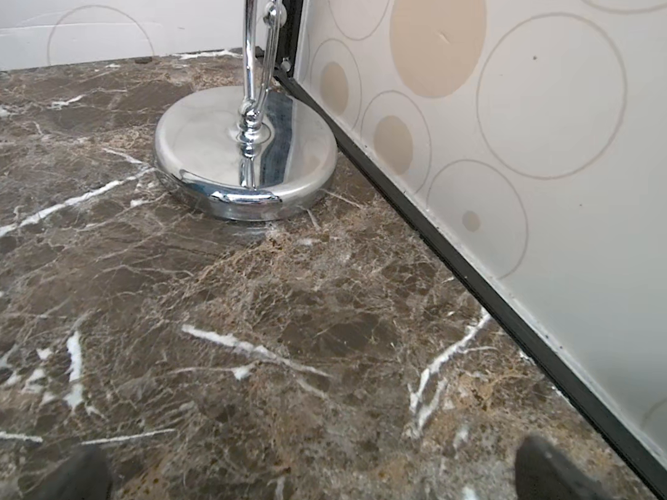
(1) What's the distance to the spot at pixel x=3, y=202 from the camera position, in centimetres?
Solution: Around 25.6 centimetres
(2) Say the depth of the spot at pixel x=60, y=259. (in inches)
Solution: Around 9.4 inches
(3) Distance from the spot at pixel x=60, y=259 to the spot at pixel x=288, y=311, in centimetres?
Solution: Around 14.0 centimetres
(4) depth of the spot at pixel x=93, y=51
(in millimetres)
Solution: Around 410 millimetres
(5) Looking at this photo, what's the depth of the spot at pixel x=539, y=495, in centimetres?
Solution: Around 8.7 centimetres
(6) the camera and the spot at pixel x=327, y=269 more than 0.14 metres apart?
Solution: Yes
